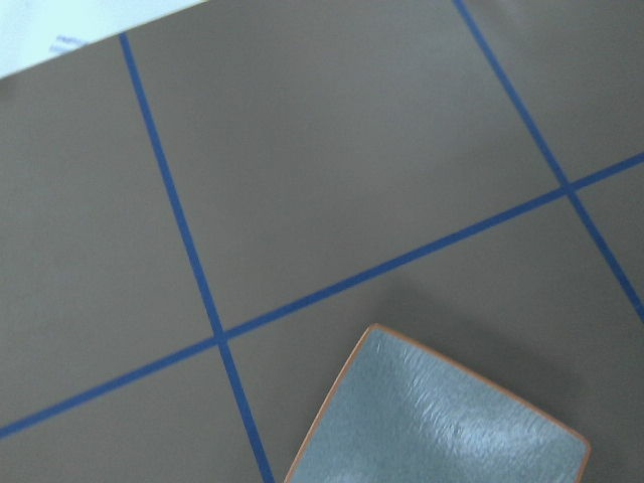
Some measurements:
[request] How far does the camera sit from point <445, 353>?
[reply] 46.8 cm.
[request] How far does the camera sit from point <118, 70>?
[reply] 57.3 cm.
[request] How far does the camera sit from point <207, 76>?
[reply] 56.6 cm.
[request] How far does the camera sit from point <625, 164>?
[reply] 51.4 cm.
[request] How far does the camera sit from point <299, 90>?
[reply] 55.6 cm.
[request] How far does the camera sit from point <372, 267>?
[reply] 49.5 cm.
